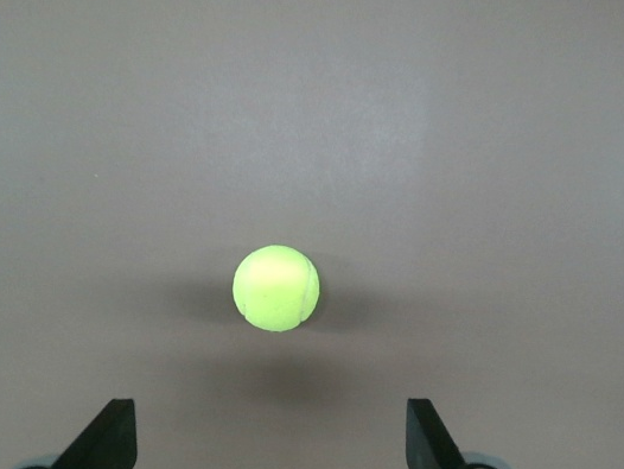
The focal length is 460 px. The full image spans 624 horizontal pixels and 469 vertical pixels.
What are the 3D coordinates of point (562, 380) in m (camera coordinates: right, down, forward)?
(0.215, 0.125, 0.396)

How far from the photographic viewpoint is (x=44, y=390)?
0.39m

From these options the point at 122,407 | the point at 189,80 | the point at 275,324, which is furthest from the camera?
the point at 189,80

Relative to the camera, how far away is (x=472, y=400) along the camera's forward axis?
0.40 m

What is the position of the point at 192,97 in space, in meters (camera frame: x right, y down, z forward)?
(-0.098, -0.113, 0.376)

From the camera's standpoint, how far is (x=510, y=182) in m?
0.38

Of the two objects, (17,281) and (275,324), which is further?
(17,281)

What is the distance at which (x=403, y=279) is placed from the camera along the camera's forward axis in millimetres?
388

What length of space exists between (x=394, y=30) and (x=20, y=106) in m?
0.32

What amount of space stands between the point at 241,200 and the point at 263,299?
0.09 m

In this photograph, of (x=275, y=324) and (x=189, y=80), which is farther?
(x=189, y=80)

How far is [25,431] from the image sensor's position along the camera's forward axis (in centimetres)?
39.3

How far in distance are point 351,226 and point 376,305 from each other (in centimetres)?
7.0

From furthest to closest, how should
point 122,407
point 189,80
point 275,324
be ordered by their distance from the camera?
point 189,80, point 275,324, point 122,407

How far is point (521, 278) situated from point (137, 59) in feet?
1.21

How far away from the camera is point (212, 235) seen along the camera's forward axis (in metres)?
0.38

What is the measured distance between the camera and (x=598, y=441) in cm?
40.0

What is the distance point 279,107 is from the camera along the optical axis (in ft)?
1.24

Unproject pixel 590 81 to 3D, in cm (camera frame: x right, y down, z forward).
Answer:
(22.8, -12.6, 37.9)

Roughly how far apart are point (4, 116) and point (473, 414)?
47.1 centimetres

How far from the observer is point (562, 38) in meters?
0.38

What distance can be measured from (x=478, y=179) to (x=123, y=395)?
0.35 metres

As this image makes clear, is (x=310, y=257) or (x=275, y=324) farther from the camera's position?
(x=310, y=257)
